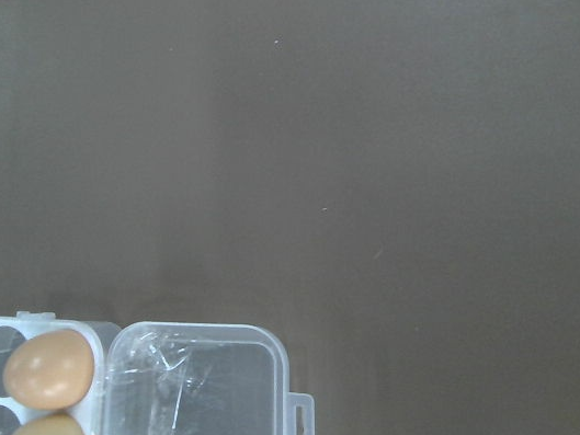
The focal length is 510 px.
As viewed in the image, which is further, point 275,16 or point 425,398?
point 275,16

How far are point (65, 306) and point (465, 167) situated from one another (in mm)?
264

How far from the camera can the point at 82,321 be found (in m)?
0.315

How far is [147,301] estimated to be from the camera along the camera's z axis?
0.316 meters

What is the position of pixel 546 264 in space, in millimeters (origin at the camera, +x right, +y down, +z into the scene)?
(130, 24, 261)

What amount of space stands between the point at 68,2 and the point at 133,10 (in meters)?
0.058

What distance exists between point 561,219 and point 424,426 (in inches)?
5.00

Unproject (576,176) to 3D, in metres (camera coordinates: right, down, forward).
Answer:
(0.146, -0.021, 0.263)

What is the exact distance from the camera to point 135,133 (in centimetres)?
33.8

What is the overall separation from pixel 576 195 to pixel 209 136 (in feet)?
0.689

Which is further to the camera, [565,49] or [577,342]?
[565,49]

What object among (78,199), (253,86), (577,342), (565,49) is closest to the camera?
(577,342)

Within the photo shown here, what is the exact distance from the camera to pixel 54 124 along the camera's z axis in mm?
357

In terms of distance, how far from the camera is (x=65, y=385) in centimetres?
26.9

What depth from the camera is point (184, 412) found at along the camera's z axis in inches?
11.48

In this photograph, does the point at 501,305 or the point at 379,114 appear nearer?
the point at 501,305

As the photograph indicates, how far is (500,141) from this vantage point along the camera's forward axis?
0.276 meters

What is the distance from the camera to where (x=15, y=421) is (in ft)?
1.010

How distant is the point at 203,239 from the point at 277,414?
111 mm

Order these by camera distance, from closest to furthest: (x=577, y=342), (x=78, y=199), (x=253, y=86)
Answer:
(x=577, y=342), (x=253, y=86), (x=78, y=199)

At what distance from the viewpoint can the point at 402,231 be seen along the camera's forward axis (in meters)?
0.282

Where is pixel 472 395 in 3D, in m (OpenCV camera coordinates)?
(0.092, 0.090, 0.260)

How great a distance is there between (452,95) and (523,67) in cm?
3.9
